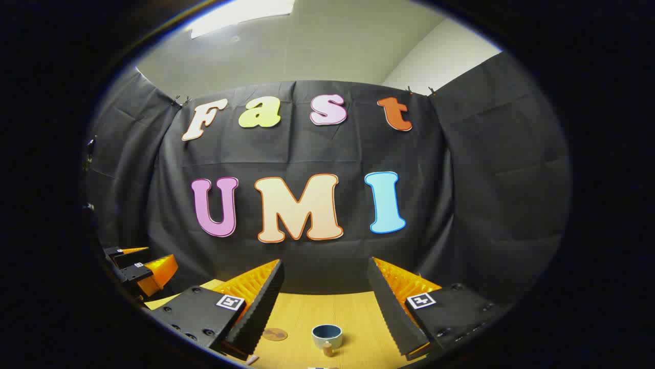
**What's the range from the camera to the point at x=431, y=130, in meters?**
0.811

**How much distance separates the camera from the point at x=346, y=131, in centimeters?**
75.9

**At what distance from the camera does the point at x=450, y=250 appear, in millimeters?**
650

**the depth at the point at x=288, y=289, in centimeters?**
61.9

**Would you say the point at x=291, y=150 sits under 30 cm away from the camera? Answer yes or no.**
no

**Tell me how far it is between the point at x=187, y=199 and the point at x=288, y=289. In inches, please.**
27.5

